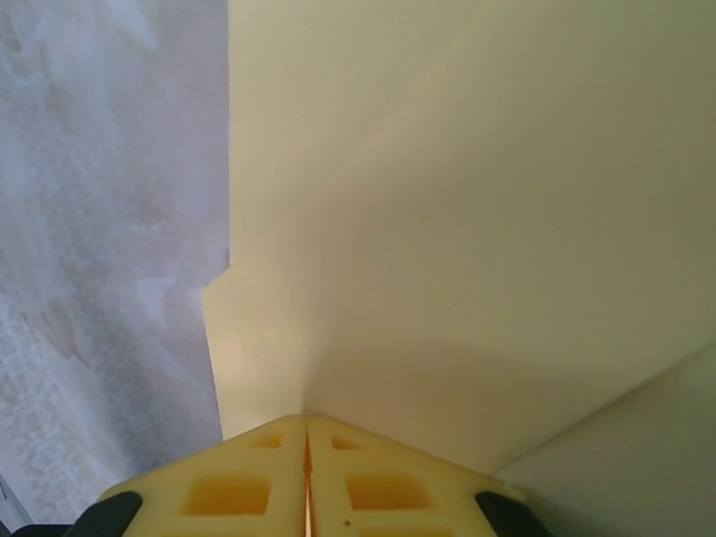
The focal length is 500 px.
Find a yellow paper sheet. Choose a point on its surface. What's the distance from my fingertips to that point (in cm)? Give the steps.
Where the fingertips would meet: pixel (314, 439), depth ~ 9.3 cm
Yellow paper sheet: pixel (503, 264), depth ~ 5.4 cm
Ahead = object depth - fingertip depth = 5.4 - 9.3 = -3.9 cm
Right of the fingertips ~ 2.0 cm
Down from the fingertips ~ -3.4 cm
Distance = sqrt(ahead**2 + right**2 + down**2) = sqrt((-3.9)**2 + 2.0**2 + (-3.4)**2) = 5.5 cm
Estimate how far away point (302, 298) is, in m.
0.08
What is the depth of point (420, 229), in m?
0.06
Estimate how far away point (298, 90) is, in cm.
6.7
